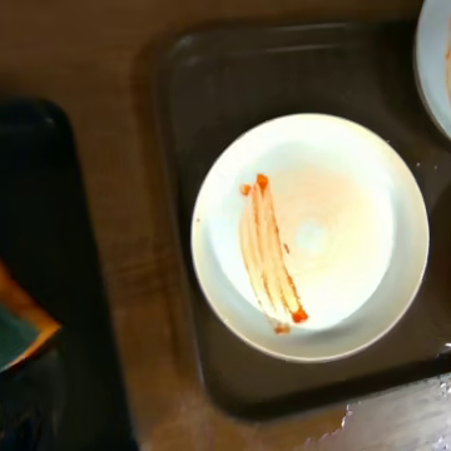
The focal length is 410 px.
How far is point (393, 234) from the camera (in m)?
0.342
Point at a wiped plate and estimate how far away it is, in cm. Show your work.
Position in the image: (311, 236)
Edge pixels: (310, 114), (310, 361)
Size in the image = 361 - 114 = 247 px
Physical size ≈ 19.0 cm
Distance = focal length × physical size / size in the image = 410 × 19.0 / 247 = 31.5 cm
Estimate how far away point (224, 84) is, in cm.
32.0
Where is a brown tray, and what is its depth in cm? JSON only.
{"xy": [242, 75], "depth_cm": 32.3}
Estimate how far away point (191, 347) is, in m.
0.310
